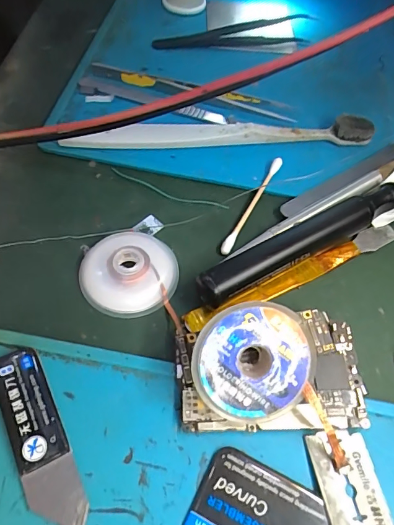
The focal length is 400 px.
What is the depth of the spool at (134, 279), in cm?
18.6
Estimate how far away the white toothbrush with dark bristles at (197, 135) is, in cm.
23.3
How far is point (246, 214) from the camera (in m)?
0.210
